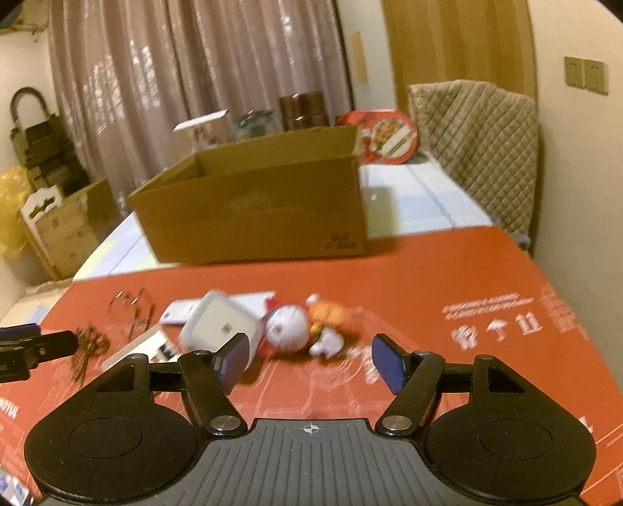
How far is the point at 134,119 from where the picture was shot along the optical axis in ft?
4.37

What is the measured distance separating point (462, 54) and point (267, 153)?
2.030 feet

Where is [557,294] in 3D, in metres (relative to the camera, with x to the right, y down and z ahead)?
(0.273, 0.028, 0.238)

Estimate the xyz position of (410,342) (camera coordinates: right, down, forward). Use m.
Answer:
(0.088, 0.065, 0.244)

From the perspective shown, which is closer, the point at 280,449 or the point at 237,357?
the point at 280,449

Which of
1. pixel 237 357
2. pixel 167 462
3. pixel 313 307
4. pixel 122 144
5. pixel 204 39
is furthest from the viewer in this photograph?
pixel 122 144

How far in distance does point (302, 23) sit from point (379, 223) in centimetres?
137.2

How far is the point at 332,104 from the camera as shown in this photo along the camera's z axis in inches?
54.94

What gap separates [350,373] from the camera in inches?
9.05

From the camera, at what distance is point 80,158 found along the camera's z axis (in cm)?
143.4

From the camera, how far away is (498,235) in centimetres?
34.8

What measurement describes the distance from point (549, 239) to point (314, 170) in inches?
35.10

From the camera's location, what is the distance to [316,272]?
0.35 metres

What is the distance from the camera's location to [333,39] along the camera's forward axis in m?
1.14

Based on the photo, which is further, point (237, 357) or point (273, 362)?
point (273, 362)

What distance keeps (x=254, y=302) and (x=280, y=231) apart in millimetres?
103

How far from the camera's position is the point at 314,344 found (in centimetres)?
23.9

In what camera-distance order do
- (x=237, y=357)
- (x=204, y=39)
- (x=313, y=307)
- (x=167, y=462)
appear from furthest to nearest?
1. (x=204, y=39)
2. (x=313, y=307)
3. (x=237, y=357)
4. (x=167, y=462)

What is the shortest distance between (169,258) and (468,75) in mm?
852

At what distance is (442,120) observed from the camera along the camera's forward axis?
0.62m

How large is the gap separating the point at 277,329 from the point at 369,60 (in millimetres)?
965

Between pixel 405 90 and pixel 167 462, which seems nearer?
pixel 167 462

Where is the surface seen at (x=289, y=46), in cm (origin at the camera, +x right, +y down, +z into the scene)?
(-11.2, -112.0, 114.4)
